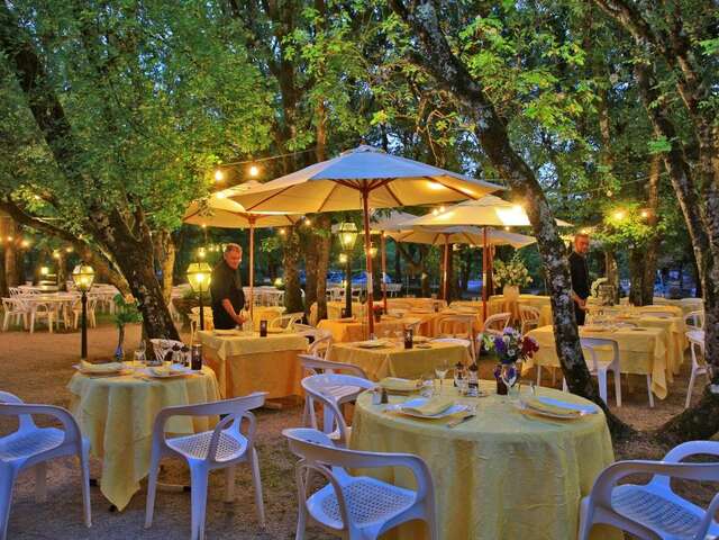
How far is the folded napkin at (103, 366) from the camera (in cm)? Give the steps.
Opposite edges: (77, 366), (123, 369)
Physical size ≈ 33.0 cm
Size in pixels = √((123 − 77)² + (369 − 366)²) = 46 px
Focal length ≈ 640 px
Distance = focal length × physical size ÷ size in pixels = 640 × 33.0 ÷ 46 = 459.1 cm
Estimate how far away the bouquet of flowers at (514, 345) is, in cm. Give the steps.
Opposite edges: (495, 357), (535, 340)
Physical size ≈ 24.7 cm
Size in pixels = √((535 − 495)² + (357 − 340)²) = 43 px
Distance = focal length × physical size ÷ size in pixels = 640 × 24.7 ÷ 43 = 367.6 cm
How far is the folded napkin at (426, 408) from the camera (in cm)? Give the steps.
Opposite edges: (401, 407), (452, 406)
Physical size ≈ 24.9 cm
Size in pixels = √((452 − 401)² + (407 − 406)²) = 51 px
Distance = focal length × physical size ÷ size in pixels = 640 × 24.9 ÷ 51 = 312.5 cm
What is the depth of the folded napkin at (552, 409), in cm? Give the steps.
Opposite edges: (523, 401), (581, 416)
Physical size ≈ 29.2 cm
Size in pixels = √((581 − 523)² + (416 − 401)²) = 60 px
Distance = focal length × physical size ÷ size in pixels = 640 × 29.2 ÷ 60 = 311.5 cm
